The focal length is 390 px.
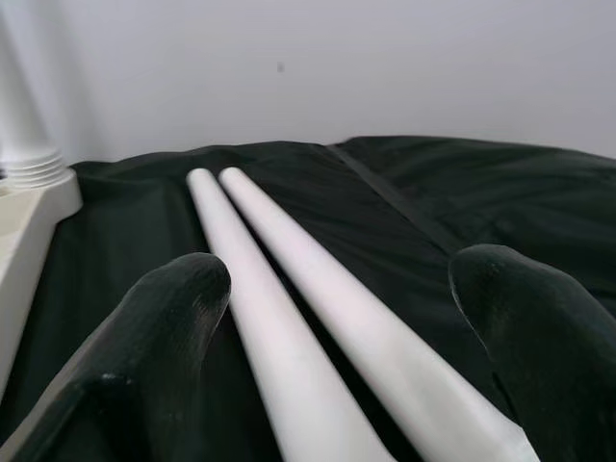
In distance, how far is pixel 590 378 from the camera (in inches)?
2.38

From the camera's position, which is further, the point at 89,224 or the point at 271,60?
the point at 271,60

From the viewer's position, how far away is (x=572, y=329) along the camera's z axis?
0.212 ft

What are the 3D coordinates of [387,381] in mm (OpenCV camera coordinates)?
(37, 74, 183)

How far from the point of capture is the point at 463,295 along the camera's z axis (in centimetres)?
9.6

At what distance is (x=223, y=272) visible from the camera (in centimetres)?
9.8

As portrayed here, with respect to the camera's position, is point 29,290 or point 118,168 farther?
point 118,168

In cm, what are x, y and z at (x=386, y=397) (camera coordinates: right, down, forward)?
(3.6, 8.0, 18.1)

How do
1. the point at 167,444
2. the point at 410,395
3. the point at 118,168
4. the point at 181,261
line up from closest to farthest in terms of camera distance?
the point at 167,444 → the point at 181,261 → the point at 410,395 → the point at 118,168

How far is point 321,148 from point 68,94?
1.071 feet

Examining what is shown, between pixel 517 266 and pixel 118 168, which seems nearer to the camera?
pixel 517 266

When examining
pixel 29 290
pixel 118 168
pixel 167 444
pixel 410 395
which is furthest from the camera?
pixel 118 168

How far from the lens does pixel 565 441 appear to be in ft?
0.212

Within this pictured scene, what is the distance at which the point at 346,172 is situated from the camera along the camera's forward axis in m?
0.484

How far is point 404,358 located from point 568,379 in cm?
12.8

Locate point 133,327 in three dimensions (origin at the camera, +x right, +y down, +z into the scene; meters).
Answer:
(-0.029, 0.017, 0.064)

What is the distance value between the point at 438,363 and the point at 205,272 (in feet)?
0.458

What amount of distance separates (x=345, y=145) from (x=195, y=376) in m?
0.512

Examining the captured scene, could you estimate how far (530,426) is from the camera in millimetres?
71

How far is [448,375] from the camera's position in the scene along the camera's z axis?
6.96 inches

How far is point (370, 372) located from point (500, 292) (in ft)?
0.409

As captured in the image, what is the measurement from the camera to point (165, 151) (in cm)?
53.4
